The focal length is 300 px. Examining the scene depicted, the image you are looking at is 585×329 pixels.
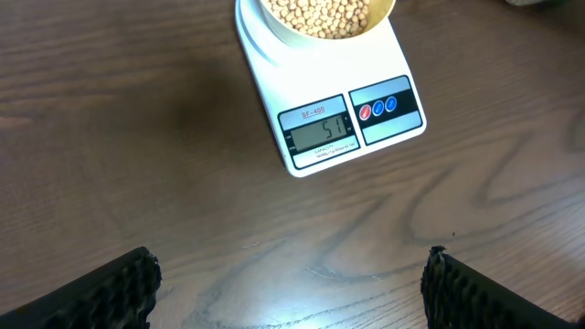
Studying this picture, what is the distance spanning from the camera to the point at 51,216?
248 mm

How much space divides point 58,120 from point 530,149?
19.00 inches

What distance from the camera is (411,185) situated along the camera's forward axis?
0.304 m

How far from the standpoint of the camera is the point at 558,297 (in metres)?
0.310

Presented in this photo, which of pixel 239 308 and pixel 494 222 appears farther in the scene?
pixel 494 222

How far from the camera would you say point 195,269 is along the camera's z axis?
25.9 cm

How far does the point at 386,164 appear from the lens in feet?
0.993

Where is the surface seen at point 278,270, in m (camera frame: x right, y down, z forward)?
(-0.015, 0.096, 0.270)

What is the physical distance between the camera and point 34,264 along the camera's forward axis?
0.240 meters

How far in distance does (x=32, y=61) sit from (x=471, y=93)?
17.35 inches

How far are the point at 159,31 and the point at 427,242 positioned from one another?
33.7 centimetres

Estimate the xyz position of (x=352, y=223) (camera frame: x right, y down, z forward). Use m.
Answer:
(0.055, 0.056, 0.288)

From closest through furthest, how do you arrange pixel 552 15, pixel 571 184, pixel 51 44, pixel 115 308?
pixel 115 308 → pixel 51 44 → pixel 571 184 → pixel 552 15

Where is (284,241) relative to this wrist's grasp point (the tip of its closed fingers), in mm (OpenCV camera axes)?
(-9, 37, 180)

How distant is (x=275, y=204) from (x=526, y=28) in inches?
14.70

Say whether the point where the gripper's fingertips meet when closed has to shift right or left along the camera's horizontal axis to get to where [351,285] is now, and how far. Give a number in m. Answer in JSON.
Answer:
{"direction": "right", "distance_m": 0.054}

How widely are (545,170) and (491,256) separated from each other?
0.399 ft

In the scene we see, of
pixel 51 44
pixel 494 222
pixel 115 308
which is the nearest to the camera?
pixel 115 308

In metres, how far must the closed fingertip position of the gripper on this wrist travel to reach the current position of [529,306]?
0.061

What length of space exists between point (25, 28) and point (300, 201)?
0.976ft

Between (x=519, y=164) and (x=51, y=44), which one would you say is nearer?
(x=51, y=44)

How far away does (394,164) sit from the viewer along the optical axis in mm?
304

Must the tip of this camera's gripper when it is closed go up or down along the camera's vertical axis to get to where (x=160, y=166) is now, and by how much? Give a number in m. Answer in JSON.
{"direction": "up", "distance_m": 0.032}

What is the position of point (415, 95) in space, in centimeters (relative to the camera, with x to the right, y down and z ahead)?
(12.1, -7.0, 29.8)

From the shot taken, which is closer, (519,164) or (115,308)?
(115,308)

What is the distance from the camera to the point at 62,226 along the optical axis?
0.248 m

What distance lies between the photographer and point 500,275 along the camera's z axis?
0.996 ft
